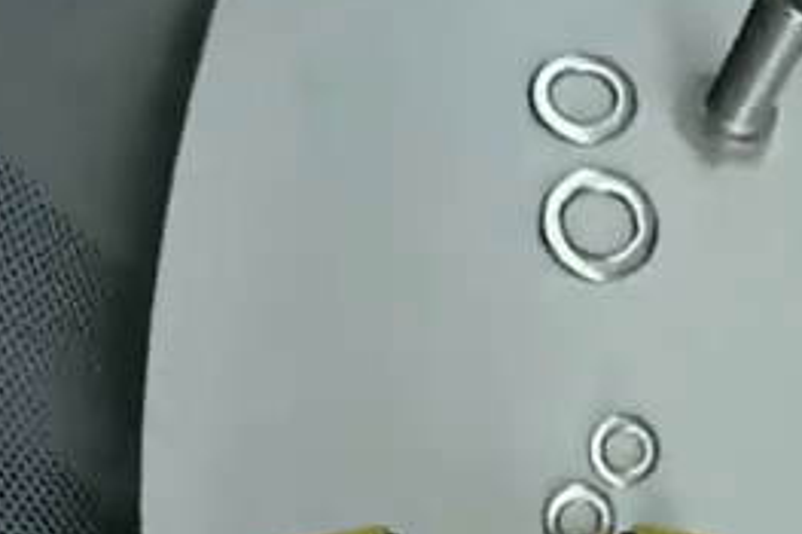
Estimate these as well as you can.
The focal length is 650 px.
**Question:** Confirm or deny: the small washer @ column 587, row 68 is wider than 5.7 centimeters. True or false?
**Answer:** False.

**Question:** Depth to the small washer @ column 587, row 68, please. Report lengths in centimetres. Answer in a sentence.
**Answer:** The depth of the small washer @ column 587, row 68 is 21.4 centimeters.

